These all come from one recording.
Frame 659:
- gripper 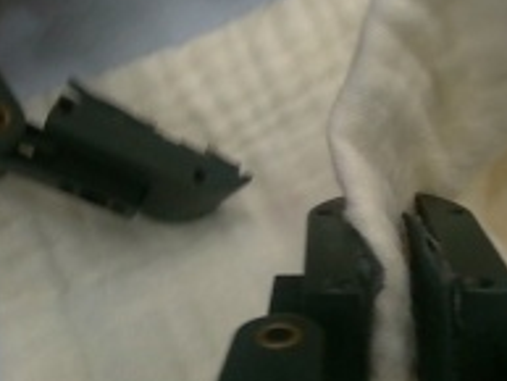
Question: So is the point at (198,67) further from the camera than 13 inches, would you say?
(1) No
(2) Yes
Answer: 1

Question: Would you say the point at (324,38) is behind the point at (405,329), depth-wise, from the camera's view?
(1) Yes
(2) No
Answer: 1

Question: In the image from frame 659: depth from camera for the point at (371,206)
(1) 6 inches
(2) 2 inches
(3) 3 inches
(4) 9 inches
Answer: 3

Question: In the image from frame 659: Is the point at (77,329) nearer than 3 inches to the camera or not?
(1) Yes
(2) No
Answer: 2

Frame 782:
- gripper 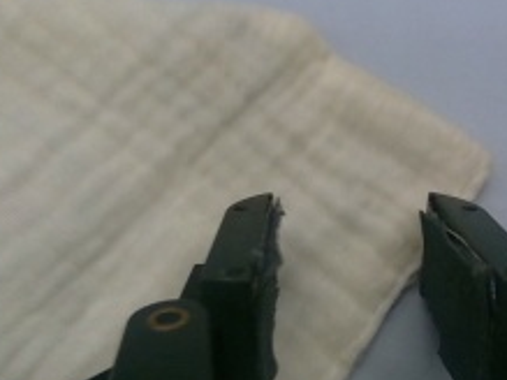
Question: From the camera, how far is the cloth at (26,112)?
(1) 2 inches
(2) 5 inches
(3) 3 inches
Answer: 2

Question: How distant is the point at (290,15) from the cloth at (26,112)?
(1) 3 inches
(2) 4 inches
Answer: 1

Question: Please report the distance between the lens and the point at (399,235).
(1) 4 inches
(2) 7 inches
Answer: 1

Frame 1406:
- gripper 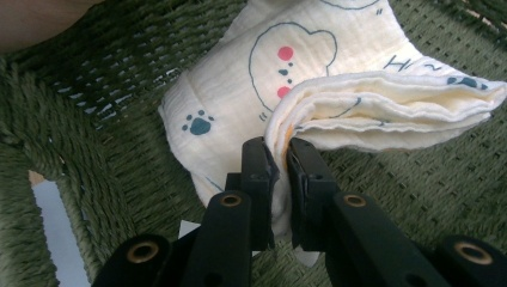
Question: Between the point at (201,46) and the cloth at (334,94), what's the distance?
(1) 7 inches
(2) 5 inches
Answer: 1

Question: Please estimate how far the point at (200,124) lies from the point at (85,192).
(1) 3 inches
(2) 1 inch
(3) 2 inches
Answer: 1

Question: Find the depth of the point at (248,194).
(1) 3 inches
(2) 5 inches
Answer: 1

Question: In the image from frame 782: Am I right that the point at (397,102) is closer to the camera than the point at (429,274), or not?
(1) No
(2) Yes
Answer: 1

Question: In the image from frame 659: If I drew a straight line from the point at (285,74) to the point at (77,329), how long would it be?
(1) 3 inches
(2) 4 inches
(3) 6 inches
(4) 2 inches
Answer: 1

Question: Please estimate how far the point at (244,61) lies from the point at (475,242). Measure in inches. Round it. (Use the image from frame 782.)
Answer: 3 inches

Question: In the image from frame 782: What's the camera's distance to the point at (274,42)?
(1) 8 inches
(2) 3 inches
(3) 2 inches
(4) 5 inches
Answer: 4

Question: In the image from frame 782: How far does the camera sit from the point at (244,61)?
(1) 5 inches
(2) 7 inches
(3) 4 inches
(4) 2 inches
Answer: 1

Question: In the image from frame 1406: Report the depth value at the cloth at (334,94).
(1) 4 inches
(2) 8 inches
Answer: 1

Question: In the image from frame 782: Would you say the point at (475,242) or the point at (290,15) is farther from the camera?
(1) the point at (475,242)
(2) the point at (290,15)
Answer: 2

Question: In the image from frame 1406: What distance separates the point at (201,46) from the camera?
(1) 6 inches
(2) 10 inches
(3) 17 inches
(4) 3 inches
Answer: 2

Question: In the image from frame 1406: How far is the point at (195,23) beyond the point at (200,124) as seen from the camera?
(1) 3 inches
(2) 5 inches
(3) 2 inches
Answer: 1

